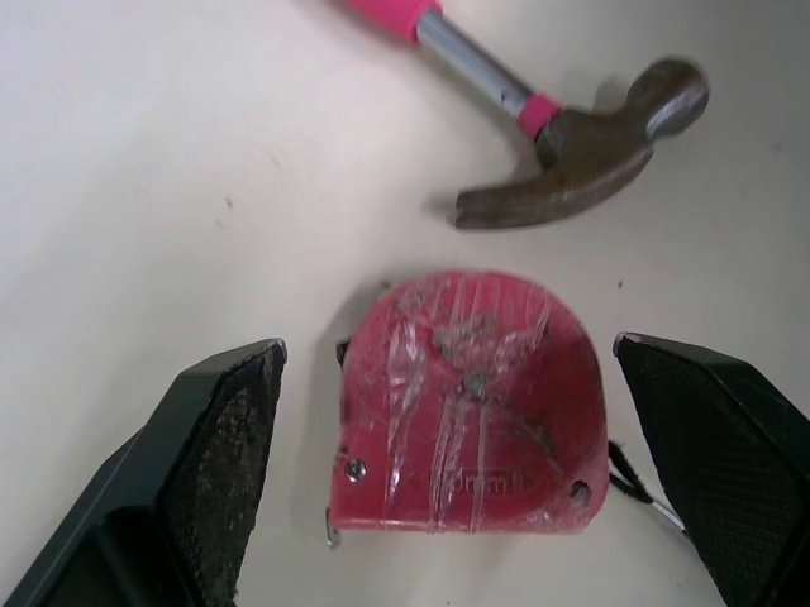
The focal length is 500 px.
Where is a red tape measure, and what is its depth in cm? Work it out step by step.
Position in the image: (470, 404)
Edge pixels: (341, 399), (604, 402)
Size in pixels = √((604 - 341)² + (402 - 399)²) = 263 px
Actual size ≈ 5.1 cm
Distance from the camera = focal length · actual size / size in pixels = 500 · 5.1 / 263 = 9.7 cm
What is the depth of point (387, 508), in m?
0.09
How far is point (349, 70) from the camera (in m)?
0.15
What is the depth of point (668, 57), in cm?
13.7
